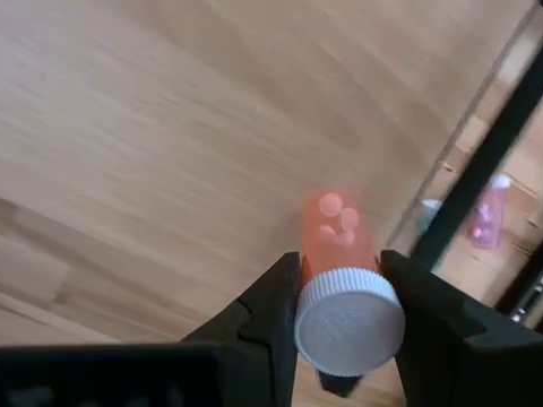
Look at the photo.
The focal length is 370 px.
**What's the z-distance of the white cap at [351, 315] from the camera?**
7.9 cm

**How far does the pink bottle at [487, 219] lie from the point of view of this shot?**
32.3 cm

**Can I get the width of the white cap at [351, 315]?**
2.4 cm

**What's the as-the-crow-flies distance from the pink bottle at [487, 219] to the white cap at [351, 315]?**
28.5 cm

